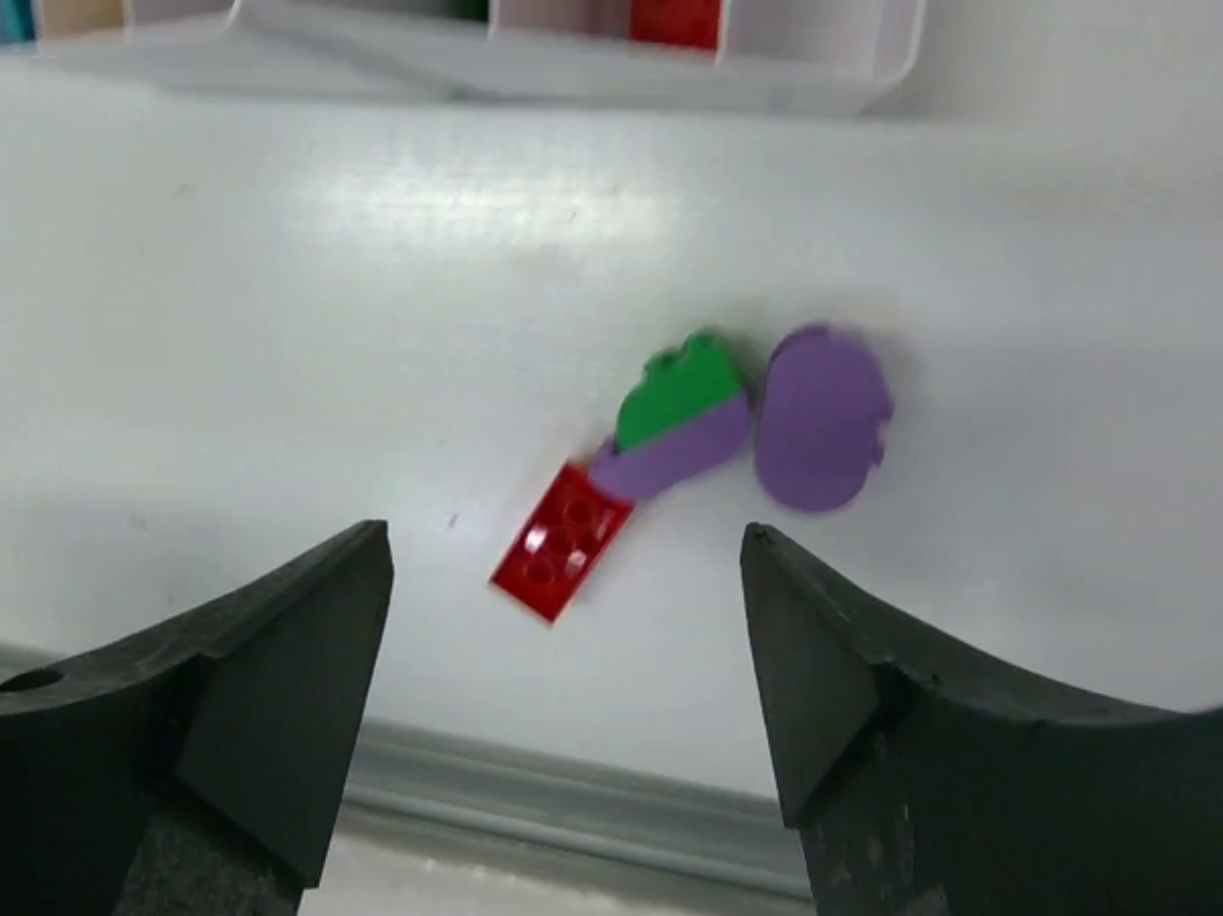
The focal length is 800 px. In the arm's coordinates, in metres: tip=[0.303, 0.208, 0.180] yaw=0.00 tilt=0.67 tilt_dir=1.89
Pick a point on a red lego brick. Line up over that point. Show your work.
Red lego brick: at (573, 522)
Going straight down, the gripper lands at: (674, 408)
Error right in the image ≈ -0.040 m
Error up in the image ≈ -0.048 m
Image right, in the arm's axes = (cos(yaw), sin(yaw)) = (cos(0.00), sin(0.00)) = (1.000, 0.000)
Image up, in the arm's axes = (-sin(yaw), cos(yaw)) = (0.000, 1.000)
Move = error right · image right + error up · image up = -0.040 · (1.000, 0.000) + (-0.048) · (0.000, 1.000) = (-0.040, -0.048) m
Target = tip + move = (0.303, 0.208) + (-0.040, -0.048) = (0.263, 0.160) m
Distance to move = √((-0.040)² + (-0.048)²) = 0.062 m
Already lined up (within 0.02 m)? 0.062 ≥ 0.02, so no
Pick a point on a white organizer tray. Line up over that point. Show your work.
White organizer tray: at (821, 37)
Going straight down, the gripper lands at: (674, 408)
Error right in the image ≈ 0.043 m
Error up in the image ≈ 0.123 m
Image right, in the arm's axes = (cos(yaw), sin(yaw)) = (cos(0.00), sin(0.00)) = (1.000, 0.000)
Image up, in the arm's axes = (-sin(yaw), cos(yaw)) = (0.000, 1.000)
Move = error right · image right + error up · image up = 0.043 · (1.000, 0.000) + 0.123 · (0.000, 1.000) = (0.043, 0.123) m
Target = tip + move = (0.303, 0.208) + (0.043, 0.123) = (0.346, 0.331) m
Distance to move = √(0.043² + 0.123²) = 0.130 m
Already lined up (within 0.02 m)? 0.130 ≥ 0.02, so no
